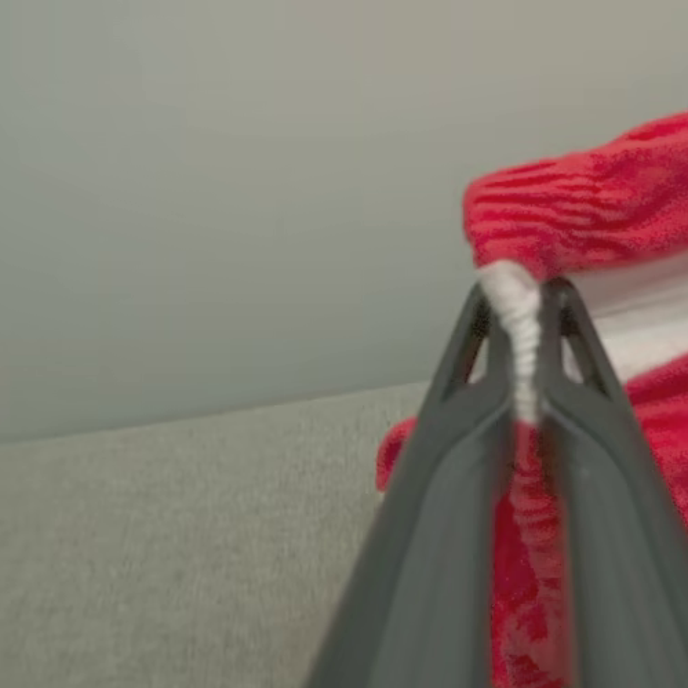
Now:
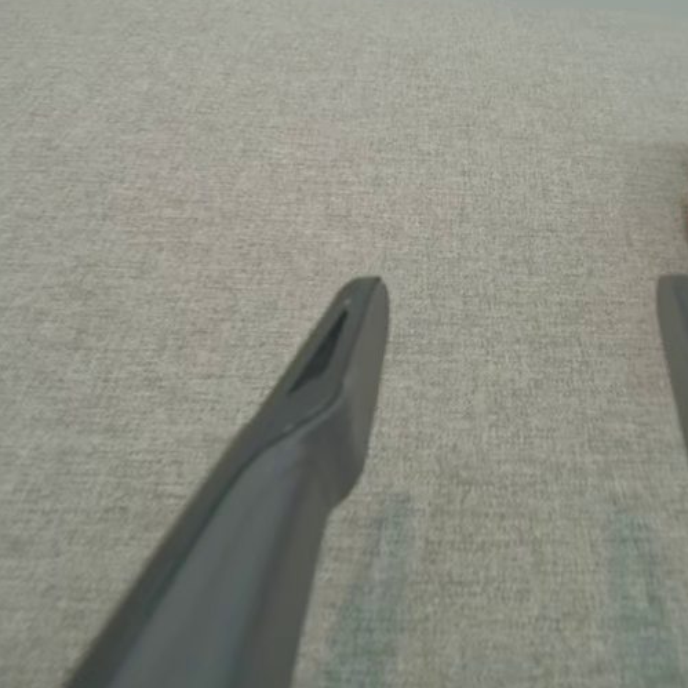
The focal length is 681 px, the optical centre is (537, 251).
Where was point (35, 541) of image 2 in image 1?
out of view
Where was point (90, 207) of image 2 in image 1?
out of view
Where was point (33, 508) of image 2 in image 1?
out of view
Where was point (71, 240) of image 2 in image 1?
out of view
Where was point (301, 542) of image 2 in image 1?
on the gripper
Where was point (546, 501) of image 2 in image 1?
out of view
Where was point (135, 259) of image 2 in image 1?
out of view
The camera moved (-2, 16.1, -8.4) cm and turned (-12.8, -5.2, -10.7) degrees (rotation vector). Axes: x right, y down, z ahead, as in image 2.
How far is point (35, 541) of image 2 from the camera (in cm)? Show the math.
Same point in image 1: out of view, so can't triangulate
Depth ≈ 12.8 cm
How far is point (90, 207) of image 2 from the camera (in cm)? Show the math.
Same point in image 1: out of view, so can't triangulate
Depth ≈ 19.4 cm
